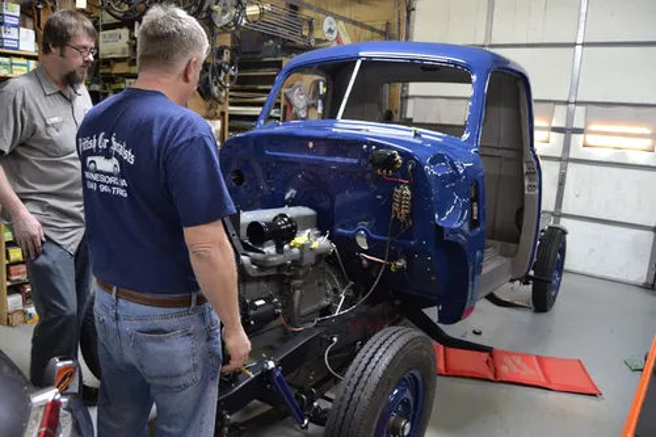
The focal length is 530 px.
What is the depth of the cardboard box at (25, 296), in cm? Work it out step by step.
Edges: (23, 283), (29, 304)
Real span ≈ 18.5 cm
Apparent span = √((29 - 23)² + (304 - 283)²) = 22 px
Depth = focal length · real span / apparent span = 530 · 18.5 / 22 = 445.7 cm
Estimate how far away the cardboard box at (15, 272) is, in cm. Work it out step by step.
Edges: (6, 272), (27, 272)
Real span ≈ 16.9 cm
Apparent span = 27 - 6 = 21 px
Depth = focal length · real span / apparent span = 530 · 16.9 / 21 = 426.5 cm
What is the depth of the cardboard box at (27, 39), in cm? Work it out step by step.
Edges: (27, 27), (27, 51)
Real span ≈ 18.6 cm
Apparent span = 51 - 27 = 24 px
Depth = focal length · real span / apparent span = 530 · 18.6 / 24 = 410.8 cm
